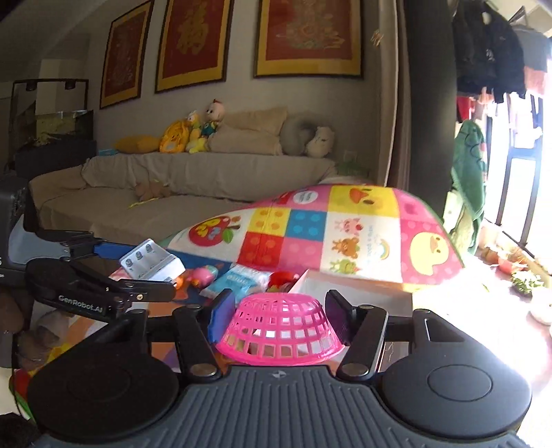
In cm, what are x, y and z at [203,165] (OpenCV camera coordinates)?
(-47.5, -42.4, 152.2)

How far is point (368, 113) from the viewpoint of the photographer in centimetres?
132.7

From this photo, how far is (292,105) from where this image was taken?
145.7cm

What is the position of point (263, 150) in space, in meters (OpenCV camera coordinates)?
(-0.089, -0.471, 1.409)

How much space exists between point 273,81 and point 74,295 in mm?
1666

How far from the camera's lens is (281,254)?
628 millimetres

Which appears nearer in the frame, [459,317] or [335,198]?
[459,317]

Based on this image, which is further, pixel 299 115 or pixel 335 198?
pixel 299 115

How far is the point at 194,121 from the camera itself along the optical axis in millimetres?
1648

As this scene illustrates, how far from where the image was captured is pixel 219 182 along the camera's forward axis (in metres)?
1.499

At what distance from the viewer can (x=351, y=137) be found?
4.610 feet

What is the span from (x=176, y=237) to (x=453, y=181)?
1.512 m

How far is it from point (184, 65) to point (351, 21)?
4.086ft

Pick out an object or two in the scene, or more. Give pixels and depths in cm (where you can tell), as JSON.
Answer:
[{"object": "pink toy", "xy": [203, 276], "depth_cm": 49.2}, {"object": "blue-and-white packet", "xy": [242, 279], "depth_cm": 45.8}, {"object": "patchwork cartoon blanket", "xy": [344, 230], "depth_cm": 65.1}, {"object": "beige sofa", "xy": [179, 186], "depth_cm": 160.1}, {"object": "pink mesh basket", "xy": [281, 333]}, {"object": "low table", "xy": [365, 287], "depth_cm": 42.1}]

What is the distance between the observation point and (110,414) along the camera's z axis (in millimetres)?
34

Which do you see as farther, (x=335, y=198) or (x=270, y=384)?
(x=335, y=198)

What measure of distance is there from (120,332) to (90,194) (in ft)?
6.967

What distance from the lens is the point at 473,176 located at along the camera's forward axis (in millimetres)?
1171
